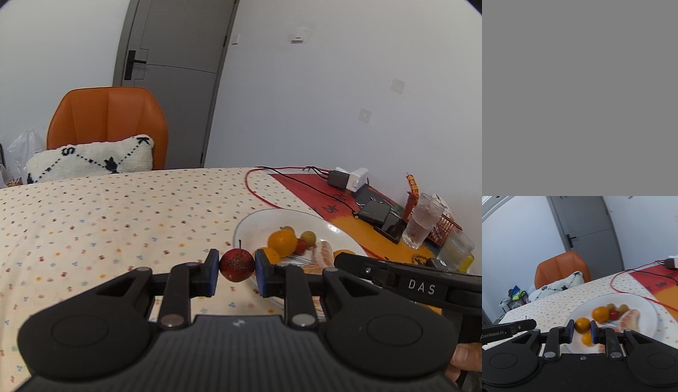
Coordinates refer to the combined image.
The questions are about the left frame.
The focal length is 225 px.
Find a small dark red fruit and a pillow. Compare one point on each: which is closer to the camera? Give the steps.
Small dark red fruit: pixel (236, 265), depth: about 13.5 cm
Pillow: pixel (90, 158), depth: about 60.4 cm
Comparison: 13.5 < 60.4
Closer: small dark red fruit
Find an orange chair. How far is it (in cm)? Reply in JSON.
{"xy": [106, 126], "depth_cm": 72.2}
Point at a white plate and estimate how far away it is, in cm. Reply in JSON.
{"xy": [256, 223], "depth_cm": 32.3}
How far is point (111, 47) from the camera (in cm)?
113.6
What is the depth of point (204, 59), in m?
1.56
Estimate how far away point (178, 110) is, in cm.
169.8
